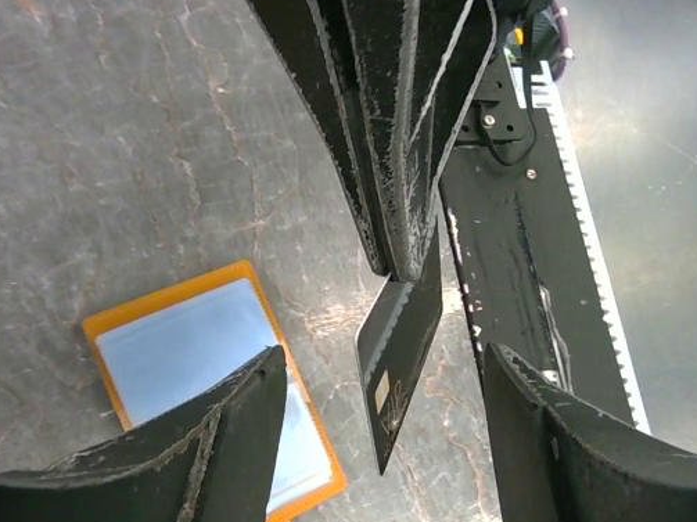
| deeper of the surface at (304, 40) and the surface at (221, 14) | The surface at (221, 14). |
| distance camera to the surface at (546, 367) | 15.3 inches. |
| estimated 3D distance, the surface at (633, 225) to the surface at (546, 367) | 6.2 inches. |
| the surface at (633, 225) depth estimate | 17.5 inches. |
